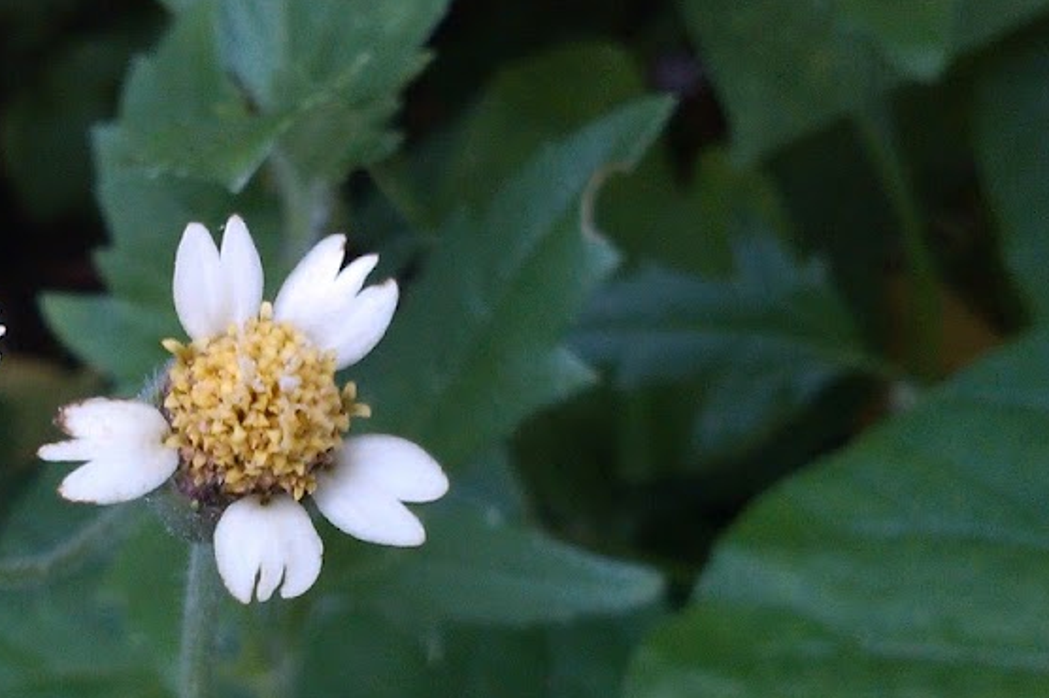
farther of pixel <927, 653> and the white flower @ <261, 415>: pixel <927, 653>
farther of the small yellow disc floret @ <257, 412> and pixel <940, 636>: pixel <940, 636>
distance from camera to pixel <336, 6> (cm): 13.1
